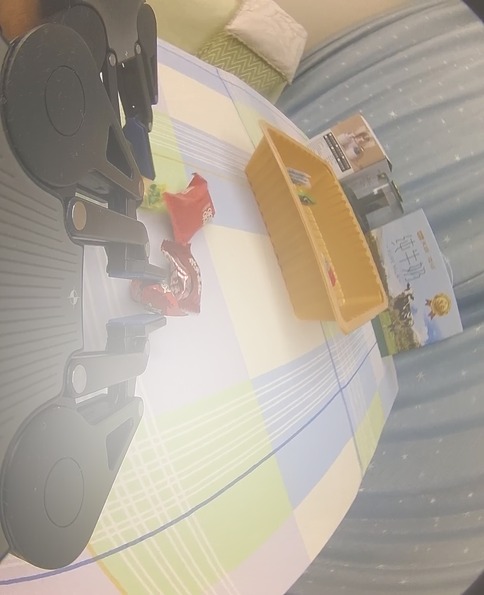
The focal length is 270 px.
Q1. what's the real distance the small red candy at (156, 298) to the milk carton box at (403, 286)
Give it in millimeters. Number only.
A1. 556

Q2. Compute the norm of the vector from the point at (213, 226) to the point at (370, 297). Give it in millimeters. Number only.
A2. 290

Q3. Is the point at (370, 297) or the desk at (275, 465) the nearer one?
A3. desk at (275, 465)

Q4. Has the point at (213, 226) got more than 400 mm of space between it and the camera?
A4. No

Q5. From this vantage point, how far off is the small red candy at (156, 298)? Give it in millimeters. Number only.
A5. 141

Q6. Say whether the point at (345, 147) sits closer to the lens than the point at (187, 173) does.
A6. No

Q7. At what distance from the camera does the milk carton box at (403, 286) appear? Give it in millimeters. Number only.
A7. 510

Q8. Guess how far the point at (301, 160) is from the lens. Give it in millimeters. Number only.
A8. 393

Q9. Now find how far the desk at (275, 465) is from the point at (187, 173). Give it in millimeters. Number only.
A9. 296

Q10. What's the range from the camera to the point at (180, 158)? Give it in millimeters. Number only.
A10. 263

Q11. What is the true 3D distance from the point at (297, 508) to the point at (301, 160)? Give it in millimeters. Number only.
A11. 470

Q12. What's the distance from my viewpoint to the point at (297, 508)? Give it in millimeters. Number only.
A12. 216

